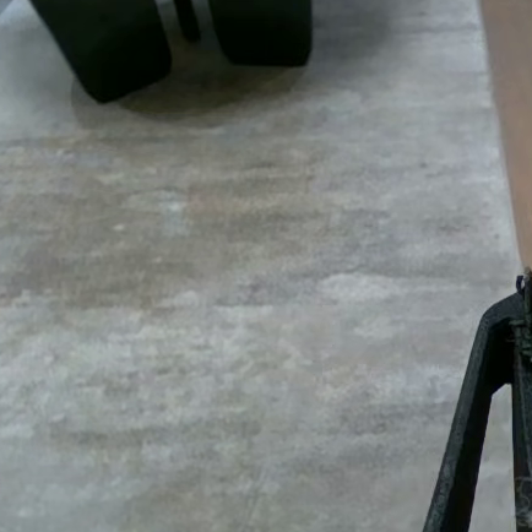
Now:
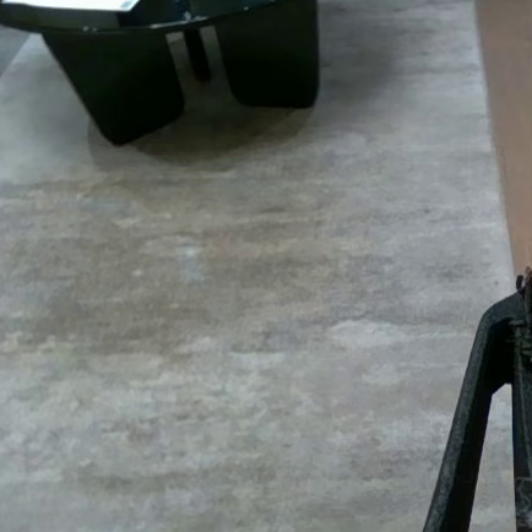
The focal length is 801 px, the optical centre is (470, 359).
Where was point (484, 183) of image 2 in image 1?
[484, 138]
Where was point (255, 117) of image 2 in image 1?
[245, 75]
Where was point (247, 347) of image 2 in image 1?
[233, 301]
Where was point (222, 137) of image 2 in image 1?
[211, 95]
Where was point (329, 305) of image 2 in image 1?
[320, 259]
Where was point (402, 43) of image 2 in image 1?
[398, 4]
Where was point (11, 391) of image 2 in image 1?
out of view
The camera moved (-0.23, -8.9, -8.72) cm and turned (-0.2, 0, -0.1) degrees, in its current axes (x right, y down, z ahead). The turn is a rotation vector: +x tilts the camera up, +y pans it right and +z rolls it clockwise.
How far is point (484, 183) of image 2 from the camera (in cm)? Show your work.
Match in image 1: (484, 138)
Lens distortion: small
With the camera's turn undone = (484, 138) rotated by (0.2, 0, 0.1) degrees = (484, 135)
Shift in y = 135 − 183 = -48 px
Pixels from centre = 135 − 359 = -224 px
Depth = (focal length × move down − pixels from centre × move ahead) / shift = (801 × (-8.9) − (-224) × (-8.72)) / (-48) = (-7128.9 − 1953.28) / (-48) = -9082.18 / (-48) = 189.2 cm
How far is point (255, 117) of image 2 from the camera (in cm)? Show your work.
Match in image 1: (245, 75)
Lens distortion: small
With the camera's turn undone = (245, 75) rotated by (0.2, 0, 0.1) degrees = (245, 71)
Shift in y = 71 − 117 = -46 px
Pixels from centre = 71 − 359 = -288 px
Depth = (focal length × move down − pixels from centre × move ahead) / shift = (801 × (-8.9) − (-288) × (-8.72)) / (-46) = (-7128.9 − 2511.36) / (-46) = -9640.26 / (-46) = 209.6 cm
